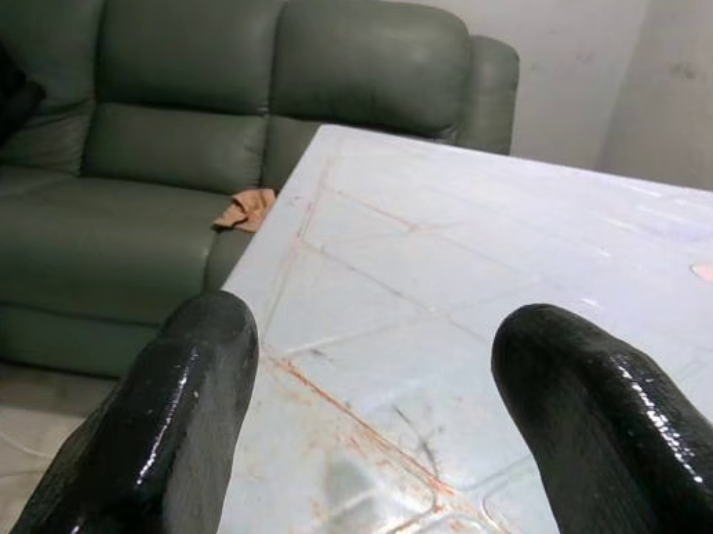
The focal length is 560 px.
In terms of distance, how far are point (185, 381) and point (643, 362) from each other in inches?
2.35

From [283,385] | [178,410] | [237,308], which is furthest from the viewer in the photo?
[283,385]

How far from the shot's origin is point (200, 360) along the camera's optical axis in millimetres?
74

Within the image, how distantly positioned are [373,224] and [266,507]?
0.32 m

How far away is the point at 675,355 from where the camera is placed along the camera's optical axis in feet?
1.16

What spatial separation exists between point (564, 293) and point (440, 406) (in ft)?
0.64

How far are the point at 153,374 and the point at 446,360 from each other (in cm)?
25.1

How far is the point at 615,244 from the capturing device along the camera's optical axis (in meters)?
0.55

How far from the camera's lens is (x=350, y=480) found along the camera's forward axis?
0.709 feet

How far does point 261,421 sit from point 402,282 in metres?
0.18

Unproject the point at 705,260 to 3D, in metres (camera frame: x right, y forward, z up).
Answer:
(0.331, 0.546, 0.006)

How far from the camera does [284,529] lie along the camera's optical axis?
19.1 centimetres

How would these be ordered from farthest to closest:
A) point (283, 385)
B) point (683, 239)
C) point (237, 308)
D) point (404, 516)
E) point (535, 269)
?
point (683, 239) > point (535, 269) > point (283, 385) > point (404, 516) > point (237, 308)

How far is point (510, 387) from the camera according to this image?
100 mm

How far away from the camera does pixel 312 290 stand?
14.14 inches

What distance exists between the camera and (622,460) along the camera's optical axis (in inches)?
2.61

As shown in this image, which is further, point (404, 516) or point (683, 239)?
point (683, 239)

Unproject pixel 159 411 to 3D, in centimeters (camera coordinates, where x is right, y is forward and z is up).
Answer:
(-2.3, 6.4, -1.7)

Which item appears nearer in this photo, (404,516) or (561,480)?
(561,480)

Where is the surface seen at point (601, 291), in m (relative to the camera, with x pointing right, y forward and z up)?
(0.185, 0.431, -0.019)

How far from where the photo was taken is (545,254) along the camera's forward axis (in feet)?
1.62

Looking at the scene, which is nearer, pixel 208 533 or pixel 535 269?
pixel 208 533

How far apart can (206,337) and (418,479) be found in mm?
166
